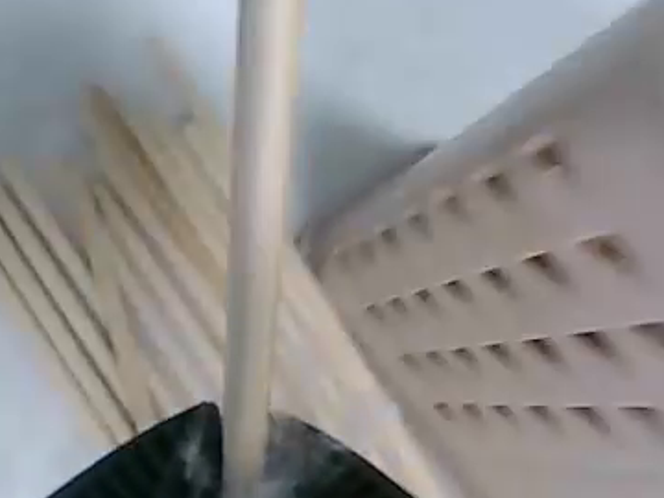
Between the basket wall @ <589, 284> and the surface at <80, 157>, the distance is 15 cm.
The z-distance from the camera to the basket wall @ <589, 284> is 14 cm.
From the look of it, the surface at <655, 491> is 16 cm from the camera.
When the surface at <622, 115> and the surface at <526, 39> are compared by distance to the camera, the closer is the surface at <622, 115>.
The depth of the surface at <609, 224> is 12 cm.
The surface at <569, 364> appears at a camera distance of 15 cm.
The camera's distance to the surface at <316, 305> comes out to 24 cm.
